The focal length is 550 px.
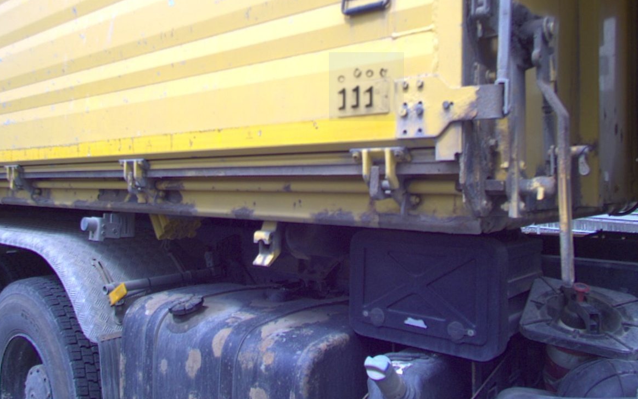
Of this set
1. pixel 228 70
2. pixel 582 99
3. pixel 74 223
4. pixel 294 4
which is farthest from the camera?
pixel 74 223

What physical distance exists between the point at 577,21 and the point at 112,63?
125 cm

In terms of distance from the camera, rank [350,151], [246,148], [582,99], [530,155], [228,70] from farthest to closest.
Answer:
[228,70] > [246,148] > [350,151] > [582,99] > [530,155]

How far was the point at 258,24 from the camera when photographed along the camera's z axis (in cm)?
146

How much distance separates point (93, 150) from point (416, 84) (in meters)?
1.43

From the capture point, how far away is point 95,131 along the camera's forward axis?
2.01m

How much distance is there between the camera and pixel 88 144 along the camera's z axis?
75.2 inches

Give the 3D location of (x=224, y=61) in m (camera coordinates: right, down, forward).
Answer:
(-0.32, -0.46, 1.83)

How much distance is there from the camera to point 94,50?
1.64m

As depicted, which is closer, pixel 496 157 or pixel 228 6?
pixel 496 157

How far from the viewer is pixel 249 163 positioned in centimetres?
149

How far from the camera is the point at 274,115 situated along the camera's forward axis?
5.85ft

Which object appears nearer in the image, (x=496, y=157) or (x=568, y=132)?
(x=496, y=157)

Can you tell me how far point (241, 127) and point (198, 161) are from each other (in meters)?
0.31

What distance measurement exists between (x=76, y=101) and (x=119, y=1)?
0.37m

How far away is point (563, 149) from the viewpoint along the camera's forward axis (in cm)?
103

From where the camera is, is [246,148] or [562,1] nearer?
[562,1]

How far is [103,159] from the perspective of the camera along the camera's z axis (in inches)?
93.0

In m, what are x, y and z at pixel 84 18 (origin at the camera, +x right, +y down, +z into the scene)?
(-0.81, -0.61, 1.83)

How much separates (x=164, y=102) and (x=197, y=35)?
0.82 feet

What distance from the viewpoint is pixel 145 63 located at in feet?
6.12

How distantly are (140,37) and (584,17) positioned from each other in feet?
3.79

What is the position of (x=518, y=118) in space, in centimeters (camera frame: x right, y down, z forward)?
(39, -16, 109)
